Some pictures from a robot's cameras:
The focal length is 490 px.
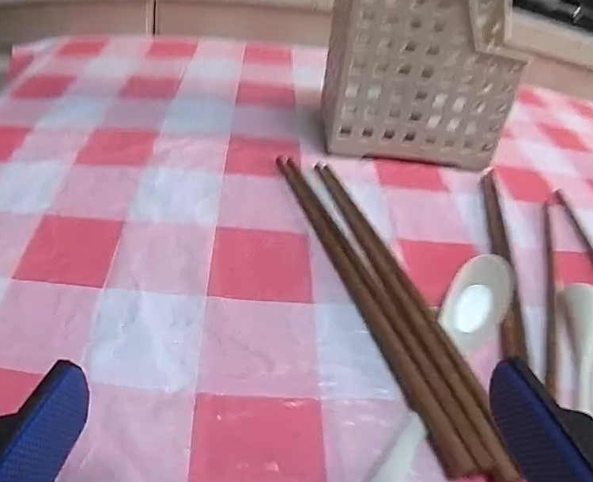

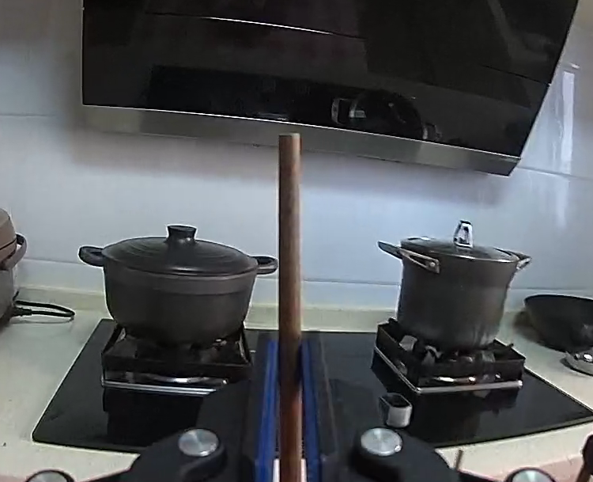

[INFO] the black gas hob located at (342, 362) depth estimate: 0.835 meters
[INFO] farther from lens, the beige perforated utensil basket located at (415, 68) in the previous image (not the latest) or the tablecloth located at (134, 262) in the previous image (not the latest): The beige perforated utensil basket
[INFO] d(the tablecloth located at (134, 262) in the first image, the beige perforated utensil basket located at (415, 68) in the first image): 0.231 meters
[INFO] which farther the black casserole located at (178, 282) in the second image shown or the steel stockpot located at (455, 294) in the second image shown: The steel stockpot
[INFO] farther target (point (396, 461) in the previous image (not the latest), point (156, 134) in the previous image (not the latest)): Point (156, 134) in the previous image (not the latest)
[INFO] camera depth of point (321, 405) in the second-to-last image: 0.211 meters
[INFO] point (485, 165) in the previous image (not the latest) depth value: 0.387 meters
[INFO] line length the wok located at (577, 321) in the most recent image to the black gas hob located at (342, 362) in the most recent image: 0.559 meters
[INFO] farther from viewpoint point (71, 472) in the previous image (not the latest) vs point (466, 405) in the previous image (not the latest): Point (466, 405) in the previous image (not the latest)
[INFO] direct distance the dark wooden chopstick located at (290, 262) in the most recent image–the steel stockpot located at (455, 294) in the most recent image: 0.654 meters
